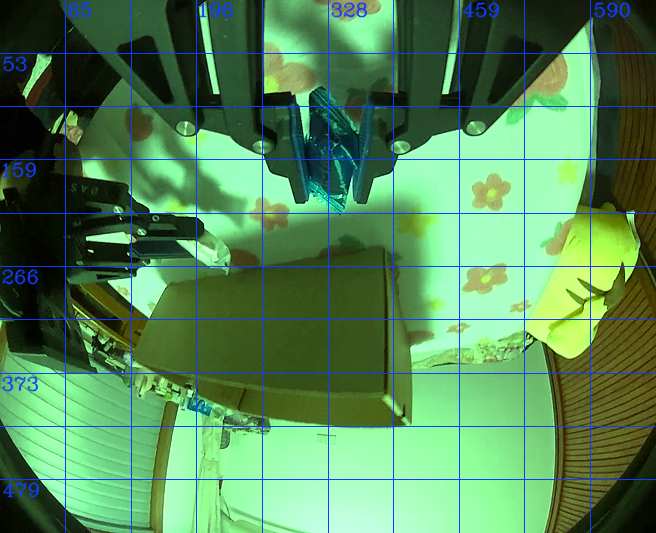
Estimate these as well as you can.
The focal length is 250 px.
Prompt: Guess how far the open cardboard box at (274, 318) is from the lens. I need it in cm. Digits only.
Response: 19.0

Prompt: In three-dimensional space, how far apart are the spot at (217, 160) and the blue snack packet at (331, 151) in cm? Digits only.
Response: 10.7

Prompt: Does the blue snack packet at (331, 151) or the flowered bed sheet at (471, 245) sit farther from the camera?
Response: flowered bed sheet

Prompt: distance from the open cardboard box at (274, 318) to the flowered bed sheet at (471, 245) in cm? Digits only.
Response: 17.6

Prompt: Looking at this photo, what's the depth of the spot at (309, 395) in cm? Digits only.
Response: 35.9

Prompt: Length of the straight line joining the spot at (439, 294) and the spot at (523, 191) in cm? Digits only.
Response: 14.2

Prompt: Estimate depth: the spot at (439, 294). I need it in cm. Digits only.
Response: 25.1

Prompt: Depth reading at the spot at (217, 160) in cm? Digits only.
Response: 16.1

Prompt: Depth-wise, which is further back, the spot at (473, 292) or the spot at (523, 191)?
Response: spot at (473, 292)

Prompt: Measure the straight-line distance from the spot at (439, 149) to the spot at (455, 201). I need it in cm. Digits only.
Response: 4.5

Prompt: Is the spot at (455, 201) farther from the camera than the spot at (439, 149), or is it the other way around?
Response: spot at (455, 201)

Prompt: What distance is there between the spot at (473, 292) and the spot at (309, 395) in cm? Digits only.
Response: 28.7

